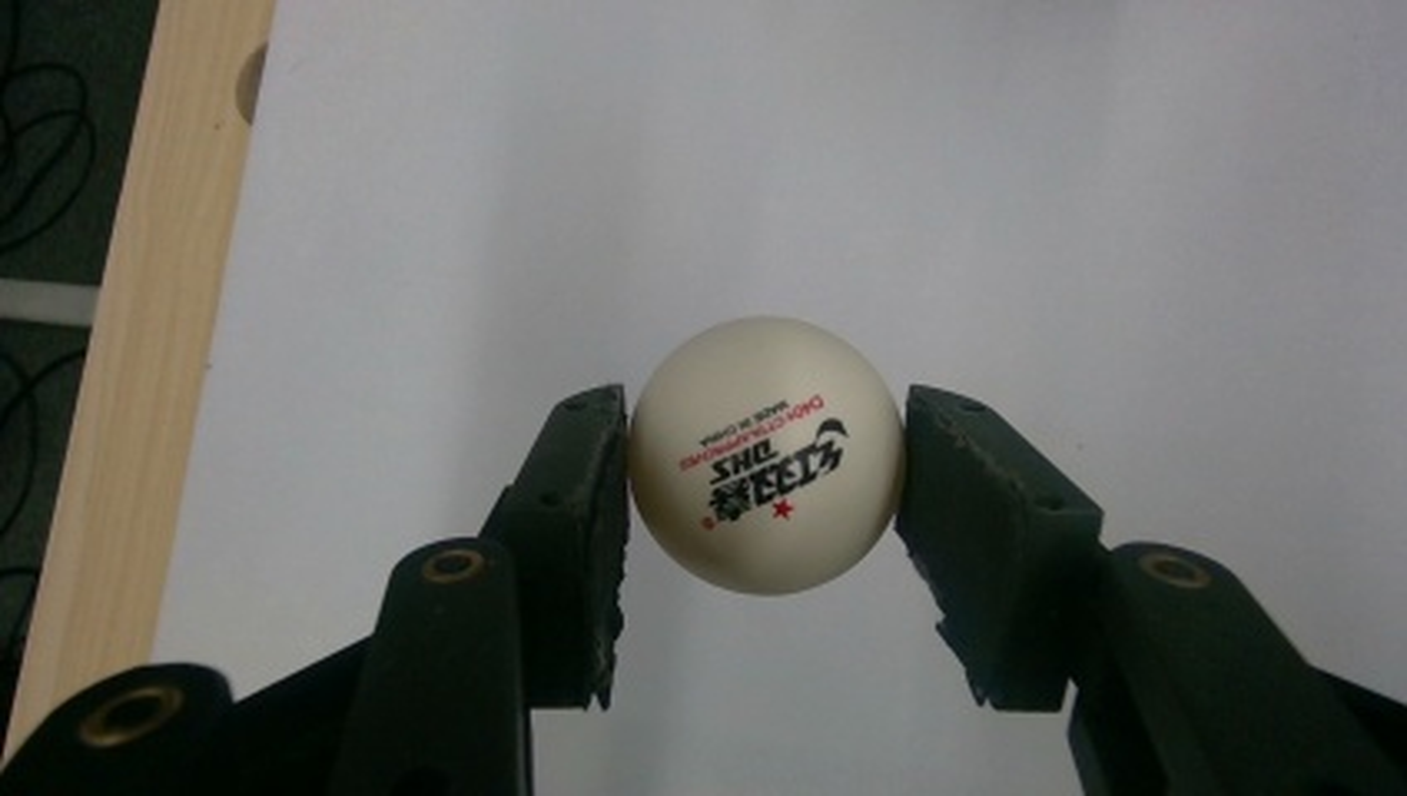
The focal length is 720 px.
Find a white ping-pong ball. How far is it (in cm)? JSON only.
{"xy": [764, 456], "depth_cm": 7.8}
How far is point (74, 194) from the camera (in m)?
1.28
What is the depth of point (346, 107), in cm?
33.2
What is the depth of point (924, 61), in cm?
28.1
